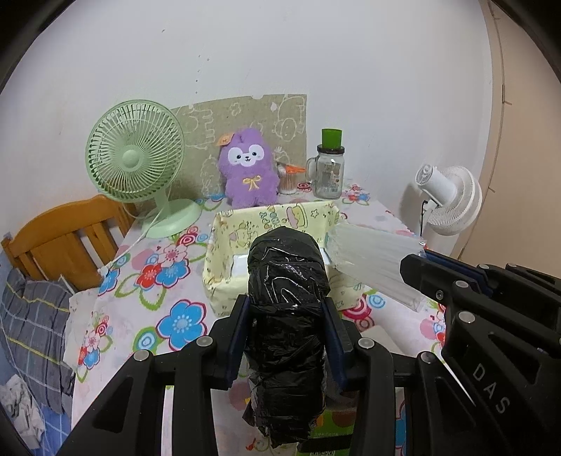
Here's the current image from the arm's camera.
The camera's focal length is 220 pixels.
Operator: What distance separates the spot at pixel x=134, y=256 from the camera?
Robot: About 406 mm.
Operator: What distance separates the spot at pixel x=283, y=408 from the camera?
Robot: About 79 mm.
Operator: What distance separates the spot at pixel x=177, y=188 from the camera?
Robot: About 585 mm.
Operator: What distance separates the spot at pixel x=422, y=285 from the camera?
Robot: About 100 mm.
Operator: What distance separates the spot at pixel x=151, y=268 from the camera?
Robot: About 380 mm.
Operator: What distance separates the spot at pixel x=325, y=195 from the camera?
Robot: About 565 mm.
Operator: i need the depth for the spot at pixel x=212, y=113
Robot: About 483 mm.
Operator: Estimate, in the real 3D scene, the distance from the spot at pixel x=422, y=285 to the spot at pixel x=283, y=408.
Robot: About 96 mm.
